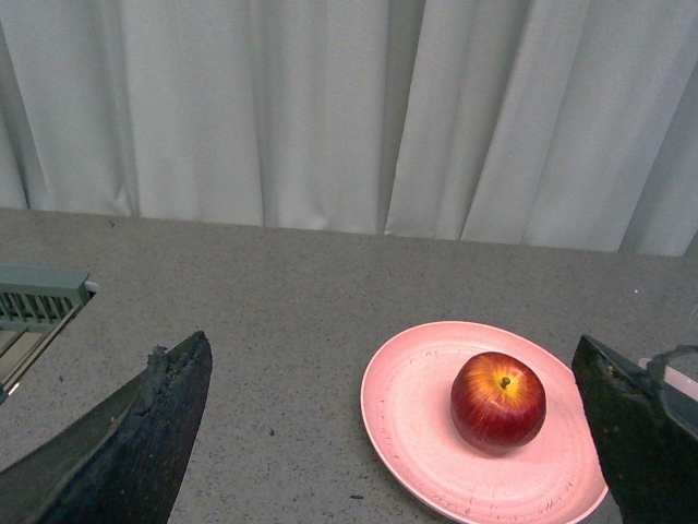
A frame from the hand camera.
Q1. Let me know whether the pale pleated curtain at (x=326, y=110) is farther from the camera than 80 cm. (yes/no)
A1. No

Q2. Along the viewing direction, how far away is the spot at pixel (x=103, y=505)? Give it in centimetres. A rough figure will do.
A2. It's about 6 cm away.

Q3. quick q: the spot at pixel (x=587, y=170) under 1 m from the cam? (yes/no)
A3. Yes

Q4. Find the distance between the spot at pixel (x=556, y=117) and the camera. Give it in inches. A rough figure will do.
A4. It's roughly 24 in from the lens.

